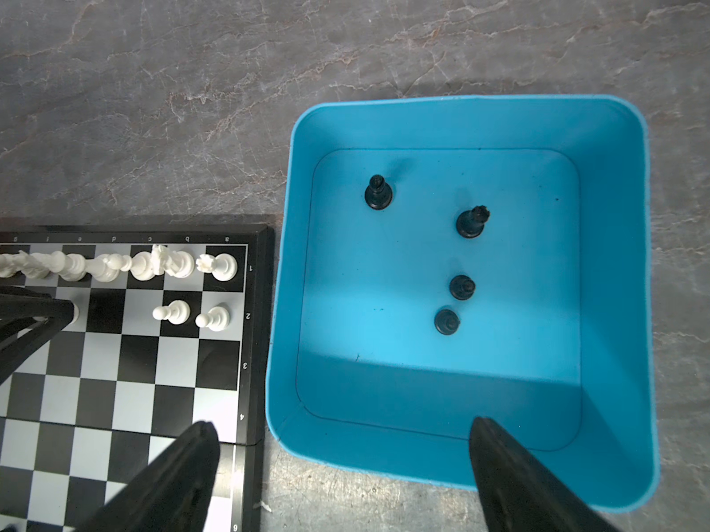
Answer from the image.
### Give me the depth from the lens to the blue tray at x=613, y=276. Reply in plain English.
Roughly 16.6 cm.

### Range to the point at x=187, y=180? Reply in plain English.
That's 23.9 cm.

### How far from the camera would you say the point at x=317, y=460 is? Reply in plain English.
It's roughly 14.8 cm from the lens.

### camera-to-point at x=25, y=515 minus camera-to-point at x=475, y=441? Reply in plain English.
Approximately 11.4 cm.

